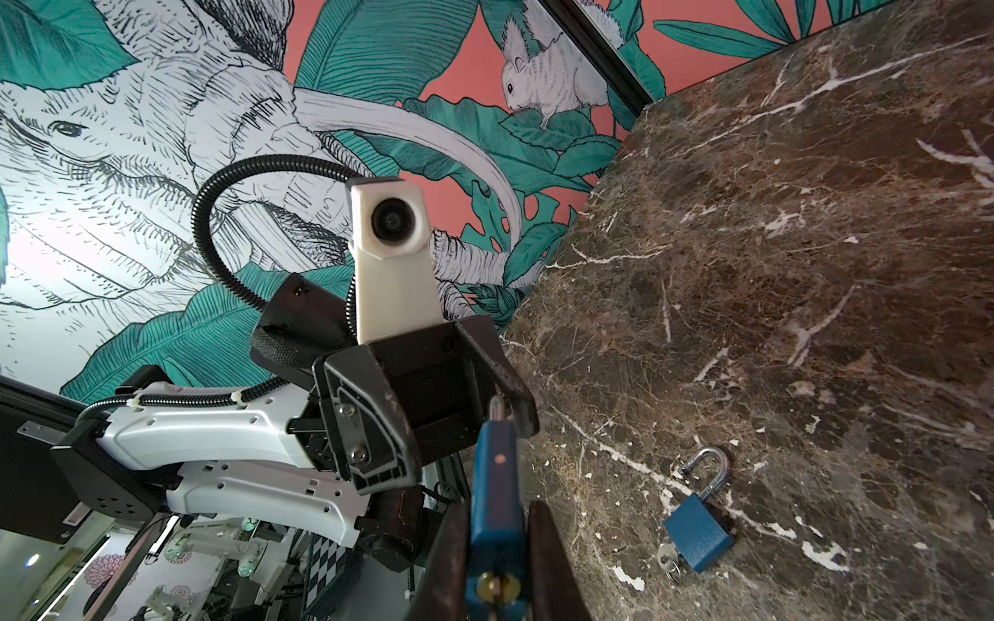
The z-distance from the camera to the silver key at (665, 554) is 272mm.
